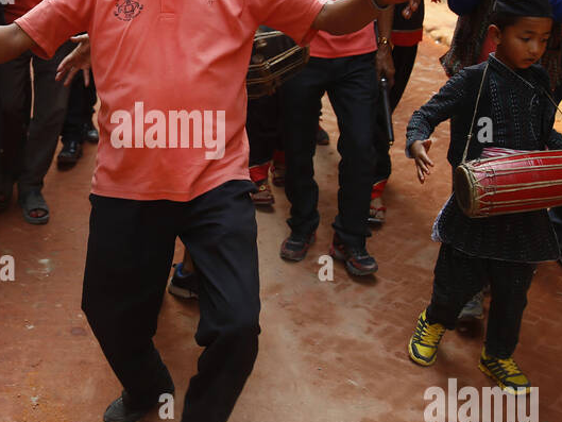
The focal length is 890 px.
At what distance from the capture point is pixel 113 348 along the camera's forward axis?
339cm

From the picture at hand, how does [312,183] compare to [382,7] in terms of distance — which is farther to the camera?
[312,183]

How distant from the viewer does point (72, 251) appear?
5315 millimetres

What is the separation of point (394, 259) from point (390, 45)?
1493 mm

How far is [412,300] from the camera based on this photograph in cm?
501

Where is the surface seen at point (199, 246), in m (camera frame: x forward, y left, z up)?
(3.08, 0.29, -0.12)

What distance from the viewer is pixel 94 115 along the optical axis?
7.96 meters

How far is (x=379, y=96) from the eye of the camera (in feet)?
17.8

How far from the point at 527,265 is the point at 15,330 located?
2.45m

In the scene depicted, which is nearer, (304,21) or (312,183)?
(304,21)

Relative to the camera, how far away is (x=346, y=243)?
525cm

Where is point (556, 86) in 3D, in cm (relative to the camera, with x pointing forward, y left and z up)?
(500, -146, 67)

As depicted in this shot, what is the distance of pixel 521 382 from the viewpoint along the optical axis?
417 centimetres

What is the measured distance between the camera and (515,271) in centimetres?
407

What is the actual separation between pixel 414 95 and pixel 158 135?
6283 millimetres

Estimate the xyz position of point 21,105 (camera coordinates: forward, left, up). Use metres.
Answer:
(5.63, 1.69, 0.68)

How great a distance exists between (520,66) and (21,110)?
10.4 feet

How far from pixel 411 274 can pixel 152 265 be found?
2447mm

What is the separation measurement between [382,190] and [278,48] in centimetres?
218

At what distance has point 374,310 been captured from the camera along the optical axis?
486cm
